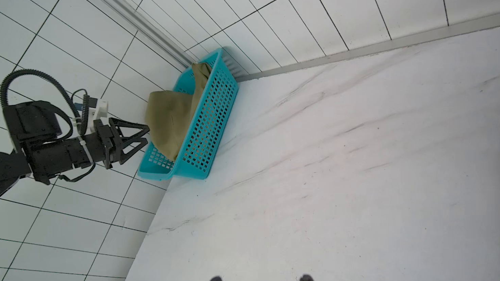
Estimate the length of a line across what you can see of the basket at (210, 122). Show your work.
Actual size ~ 31.5 cm
Edge pixels: (170, 178), (221, 56)
Size in the image = sqrt((221 - 170)**2 + (178 - 56)**2) = 132 px
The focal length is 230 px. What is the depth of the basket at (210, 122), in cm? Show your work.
Distance from the camera = focal length * actual size / size in the image = 230 * 31.5 / 132 = 54.9 cm
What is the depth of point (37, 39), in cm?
54.3
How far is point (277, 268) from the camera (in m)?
0.35
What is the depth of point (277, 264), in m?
0.36
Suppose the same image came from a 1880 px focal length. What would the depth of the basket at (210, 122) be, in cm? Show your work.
Distance from the camera = focal length * actual size / size in the image = 1880 * 31.5 / 132 = 448.6 cm
